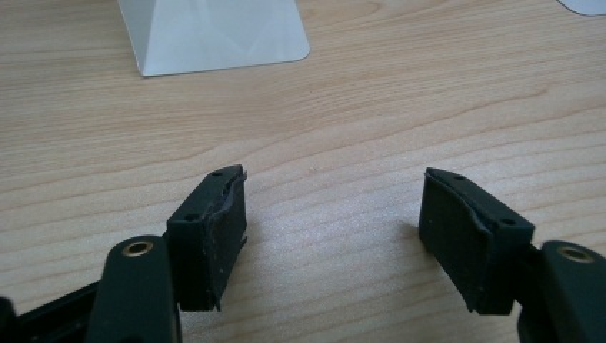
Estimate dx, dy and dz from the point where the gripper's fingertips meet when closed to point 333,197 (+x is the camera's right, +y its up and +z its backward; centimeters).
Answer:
(0.2, -0.2, -0.1)

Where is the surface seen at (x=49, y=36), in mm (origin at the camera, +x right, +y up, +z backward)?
(-140, 75, -170)

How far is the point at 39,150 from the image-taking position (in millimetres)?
126

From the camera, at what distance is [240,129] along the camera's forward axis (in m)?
0.133

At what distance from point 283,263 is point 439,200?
0.051m

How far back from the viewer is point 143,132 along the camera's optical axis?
132 millimetres

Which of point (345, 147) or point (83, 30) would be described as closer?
point (345, 147)

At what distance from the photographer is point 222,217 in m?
0.073

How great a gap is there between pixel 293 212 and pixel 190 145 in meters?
0.053

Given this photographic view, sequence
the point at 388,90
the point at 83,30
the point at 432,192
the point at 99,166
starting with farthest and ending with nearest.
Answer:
the point at 83,30 → the point at 388,90 → the point at 99,166 → the point at 432,192

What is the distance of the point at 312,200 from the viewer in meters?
0.114

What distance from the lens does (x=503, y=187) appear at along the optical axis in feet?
0.384

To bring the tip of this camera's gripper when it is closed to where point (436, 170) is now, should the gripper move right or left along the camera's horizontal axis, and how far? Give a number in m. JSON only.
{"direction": "right", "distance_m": 0.029}

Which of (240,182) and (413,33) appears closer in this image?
(240,182)

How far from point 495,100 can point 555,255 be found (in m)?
0.105

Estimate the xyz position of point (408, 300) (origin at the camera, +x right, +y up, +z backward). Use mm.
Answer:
(32, -39, -95)

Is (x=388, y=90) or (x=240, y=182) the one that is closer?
(x=240, y=182)

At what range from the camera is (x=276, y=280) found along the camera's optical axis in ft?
0.321

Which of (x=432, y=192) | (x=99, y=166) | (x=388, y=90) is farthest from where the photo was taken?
(x=388, y=90)

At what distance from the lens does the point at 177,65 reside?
155 mm

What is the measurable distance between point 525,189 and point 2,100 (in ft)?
0.745

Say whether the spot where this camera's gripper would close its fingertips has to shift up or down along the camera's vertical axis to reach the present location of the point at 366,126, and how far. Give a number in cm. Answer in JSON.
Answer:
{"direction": "up", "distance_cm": 2.7}

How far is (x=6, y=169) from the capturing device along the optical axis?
0.121 meters

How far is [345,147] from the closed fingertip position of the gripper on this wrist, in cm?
2.4

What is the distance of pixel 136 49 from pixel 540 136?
7.55 inches

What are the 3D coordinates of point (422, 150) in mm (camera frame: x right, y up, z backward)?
(49, 9, -127)

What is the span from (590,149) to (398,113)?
0.260 feet
